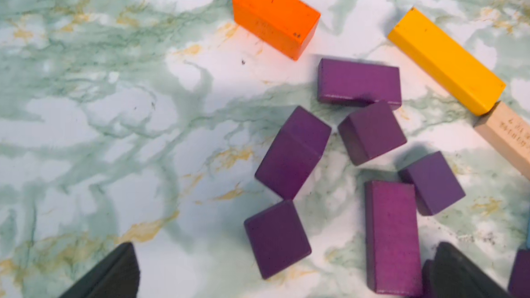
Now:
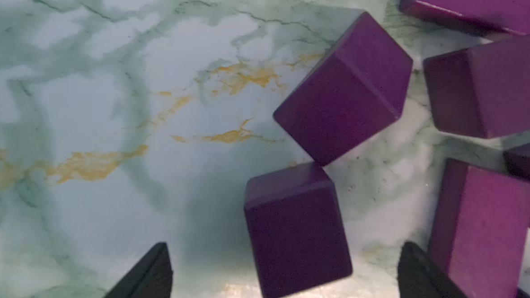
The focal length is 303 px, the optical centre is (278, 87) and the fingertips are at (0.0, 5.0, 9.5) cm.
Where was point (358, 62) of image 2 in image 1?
[295, 132]
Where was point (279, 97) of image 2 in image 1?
[256, 164]
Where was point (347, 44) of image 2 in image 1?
[289, 124]
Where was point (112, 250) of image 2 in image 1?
[160, 288]
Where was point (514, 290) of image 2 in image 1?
[417, 254]
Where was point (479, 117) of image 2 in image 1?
[364, 150]
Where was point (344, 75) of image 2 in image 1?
[288, 140]
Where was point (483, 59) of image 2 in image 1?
[359, 118]
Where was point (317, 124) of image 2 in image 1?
[280, 174]
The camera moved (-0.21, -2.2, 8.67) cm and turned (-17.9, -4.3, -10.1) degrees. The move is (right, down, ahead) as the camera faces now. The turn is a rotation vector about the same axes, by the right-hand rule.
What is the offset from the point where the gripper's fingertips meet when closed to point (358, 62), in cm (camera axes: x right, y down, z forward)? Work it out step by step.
Match in image 1: (295, 132)
Lens distortion: small
Corrected for the turn = (295, 132) rotated by (17.9, 4.3, 10.1) degrees = (318, 41)
Shift in x = 318 − 358 = -40 px
Pixels from centre = 318 − 278 = 40 px
Depth = (focal length × move right − pixels from centre × move ahead) / shift = (303 × (-0.21) − 40 × 8.67) / (-40) = (-63.63 − 346.8) / (-40) = -410.43 / (-40) = 10.3 cm
Right of the camera = (x − centre x) × depth / focal length = (358 − 278) × 10.3 / 303 = 2.7 cm
Down from the camera = (y − centre y) × depth / focal length = (62 − 87) × 10.3 / 303 = -0.8 cm
From the fingertips = (right, down, depth) − fingertips = (2.7, -0.8, 10.3) − (0.0, 5.0, 9.5) = (2.7, -5.8, 0.8) cm
Between the fingers? no
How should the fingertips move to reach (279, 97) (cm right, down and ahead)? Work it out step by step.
Match in image 1: (256, 164)
Lens distortion: small, but non-square pixels can throw off triangulation
Estimated depth ≈ 12.5 cm
Right of the camera = (x − centre x) × depth / focal length = (279 − 278) × 12.5 / 303 = 0.0 cm
Down from the camera = (y − centre y) × depth / focal length = (97 − 87) × 12.5 / 303 = 0.4 cm
From the fingertips = (right, down, depth) − fingertips = (0.0, 0.4, 12.5) − (0.0, 5.0, 9.5) = (0.0, -4.6, 3.0) cm
Between the fingers? no
